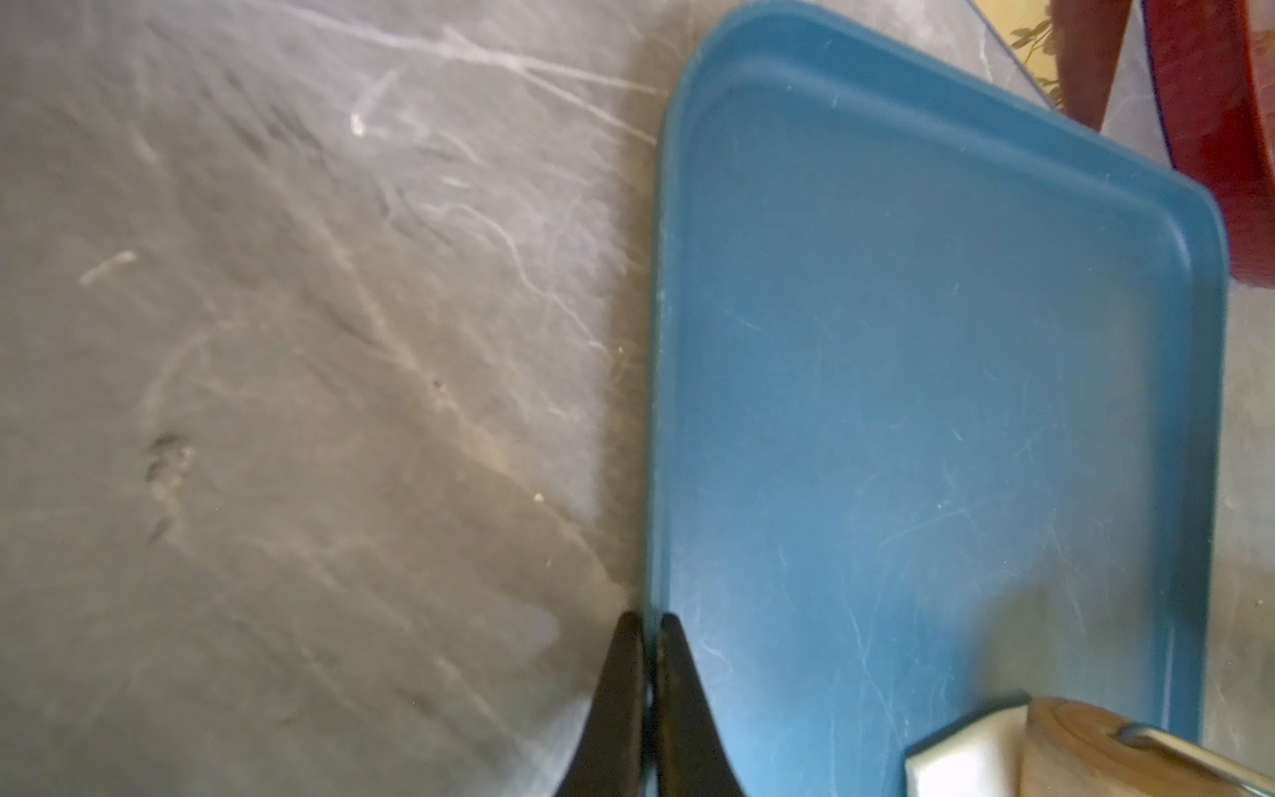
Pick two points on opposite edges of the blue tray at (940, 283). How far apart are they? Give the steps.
Physical size ~ 17.9 cm
Edge pixels: (919, 741), (950, 68)
Apparent size = sqrt((950 - 919)**2 + (741 - 68)**2) = 674 px
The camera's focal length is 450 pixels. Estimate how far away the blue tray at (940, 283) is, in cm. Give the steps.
Distance from the camera = focal length * physical size / apparent size = 450 * 17.9 / 674 = 12.0 cm
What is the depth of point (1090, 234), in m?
0.161
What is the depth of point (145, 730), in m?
0.067
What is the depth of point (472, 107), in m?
0.082
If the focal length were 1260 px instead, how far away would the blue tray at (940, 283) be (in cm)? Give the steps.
Distance from the camera = focal length * physical size / apparent size = 1260 * 17.9 / 674 = 33.5 cm
